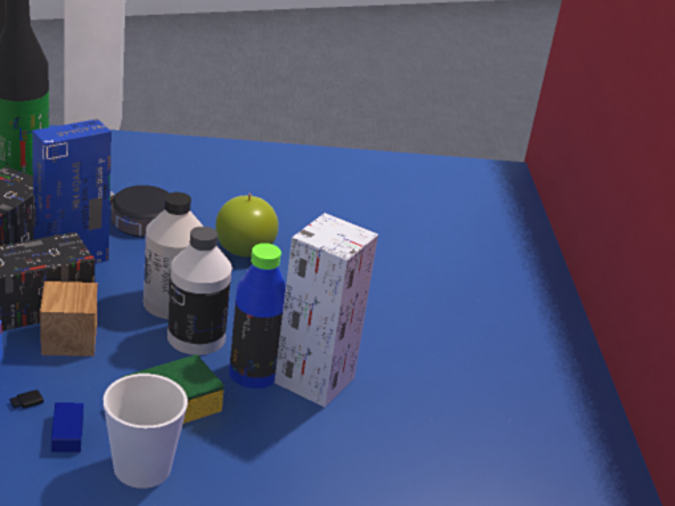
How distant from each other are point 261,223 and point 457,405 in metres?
0.34

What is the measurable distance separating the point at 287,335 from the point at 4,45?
0.54 meters

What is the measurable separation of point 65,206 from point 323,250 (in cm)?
37.1

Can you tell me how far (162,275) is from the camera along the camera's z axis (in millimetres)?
1336

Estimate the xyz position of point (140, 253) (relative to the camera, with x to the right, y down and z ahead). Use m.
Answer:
(-0.251, 0.000, 1.480)

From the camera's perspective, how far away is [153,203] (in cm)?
151.9

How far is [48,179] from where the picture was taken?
1342 mm

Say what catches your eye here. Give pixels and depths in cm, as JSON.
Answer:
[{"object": "block", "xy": [67, 426], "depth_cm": 116.0}]

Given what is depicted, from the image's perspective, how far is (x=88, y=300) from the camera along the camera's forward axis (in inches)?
50.29

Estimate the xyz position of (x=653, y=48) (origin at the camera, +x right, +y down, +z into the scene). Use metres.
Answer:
(0.348, -0.227, 1.333)

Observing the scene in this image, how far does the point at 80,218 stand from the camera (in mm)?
1397

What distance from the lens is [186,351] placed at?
1.31 meters

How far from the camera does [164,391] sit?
1140 millimetres

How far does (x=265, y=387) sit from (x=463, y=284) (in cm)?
34.6

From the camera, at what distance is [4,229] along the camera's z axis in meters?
1.40
